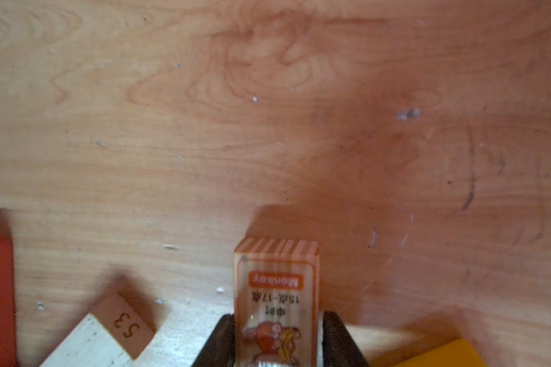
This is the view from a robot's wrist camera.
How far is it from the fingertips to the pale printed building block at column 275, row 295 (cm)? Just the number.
1.7
